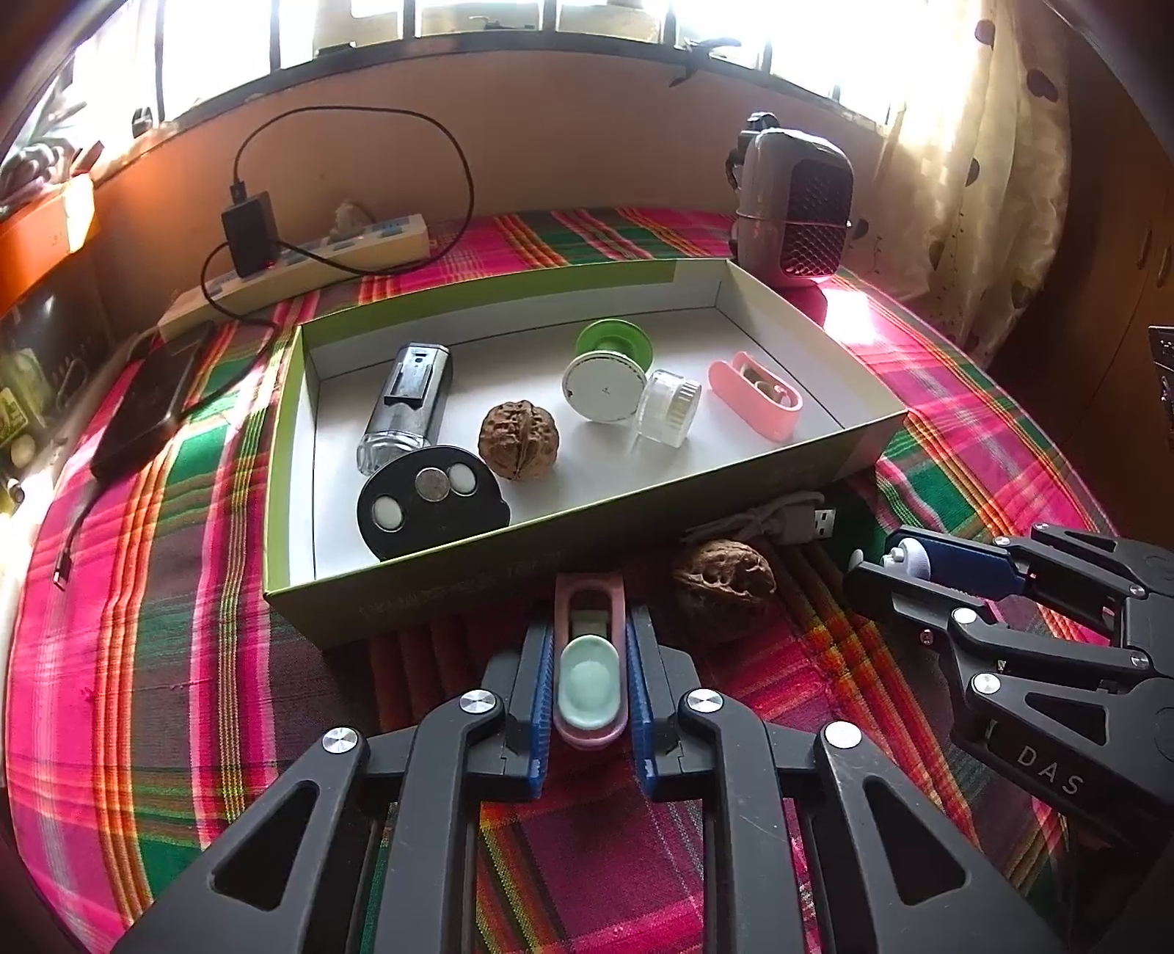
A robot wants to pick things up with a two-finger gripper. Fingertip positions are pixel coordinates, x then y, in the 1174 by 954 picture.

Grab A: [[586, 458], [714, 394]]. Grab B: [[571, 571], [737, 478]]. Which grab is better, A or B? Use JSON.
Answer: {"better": "A", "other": "misses"}

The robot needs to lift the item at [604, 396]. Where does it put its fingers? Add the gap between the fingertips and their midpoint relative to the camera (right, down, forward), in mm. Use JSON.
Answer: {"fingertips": [[542, 381], [722, 465]], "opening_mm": 83, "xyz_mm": [16, -32, 177]}

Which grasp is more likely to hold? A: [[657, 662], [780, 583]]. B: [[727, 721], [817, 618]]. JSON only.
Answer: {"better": "A", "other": "misses"}

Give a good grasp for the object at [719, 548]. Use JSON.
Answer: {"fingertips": [[611, 652], [792, 563]]}

